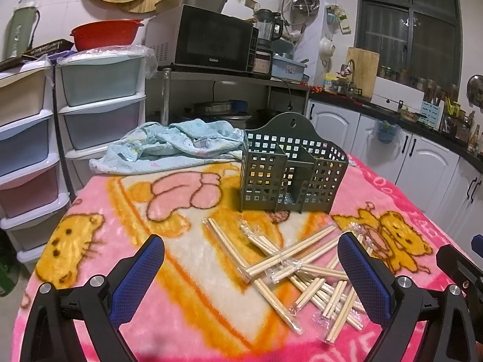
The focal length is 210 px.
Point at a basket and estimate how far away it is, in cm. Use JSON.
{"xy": [291, 169], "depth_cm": 34.2}
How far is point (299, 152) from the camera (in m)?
0.39
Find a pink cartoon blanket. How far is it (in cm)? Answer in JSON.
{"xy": [207, 332], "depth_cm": 16.7}
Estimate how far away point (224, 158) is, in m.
0.54
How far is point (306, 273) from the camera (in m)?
0.24
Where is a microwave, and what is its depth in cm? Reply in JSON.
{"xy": [186, 35], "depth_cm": 65.2}
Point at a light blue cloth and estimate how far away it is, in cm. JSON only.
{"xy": [153, 147], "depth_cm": 46.6}
